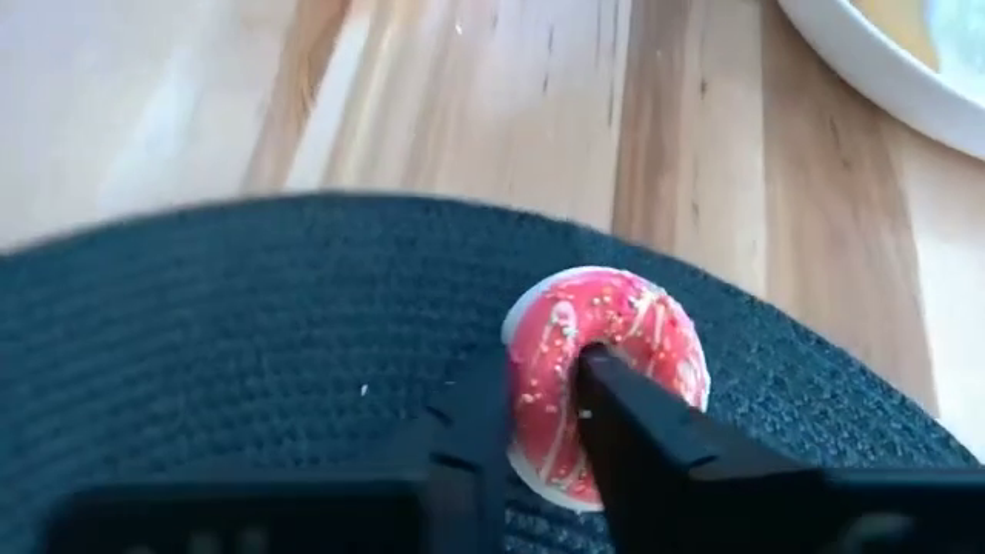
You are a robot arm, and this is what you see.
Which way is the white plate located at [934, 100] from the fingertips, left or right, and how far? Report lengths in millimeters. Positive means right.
107
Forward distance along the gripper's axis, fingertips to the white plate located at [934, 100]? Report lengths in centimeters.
4.7
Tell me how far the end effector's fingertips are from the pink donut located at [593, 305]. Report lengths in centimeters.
1.8
